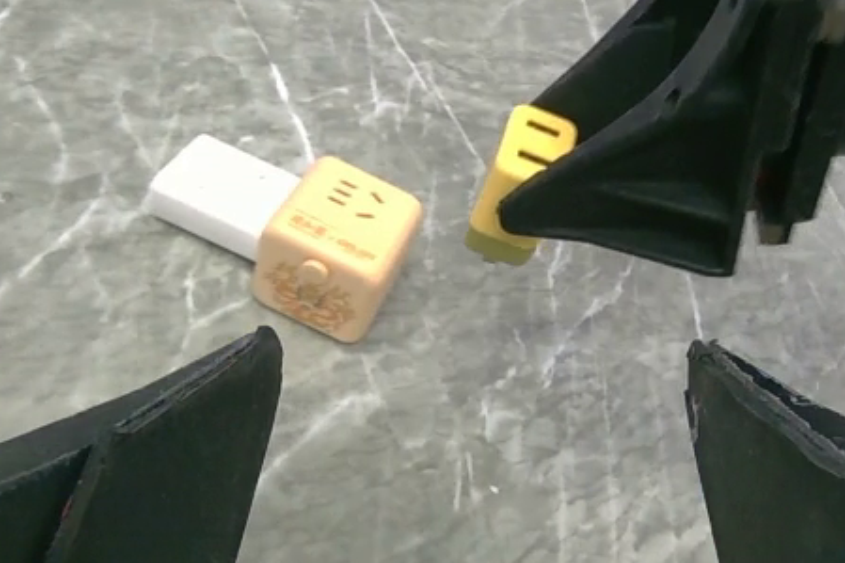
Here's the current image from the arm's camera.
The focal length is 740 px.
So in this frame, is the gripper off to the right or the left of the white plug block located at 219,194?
right
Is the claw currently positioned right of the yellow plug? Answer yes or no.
no
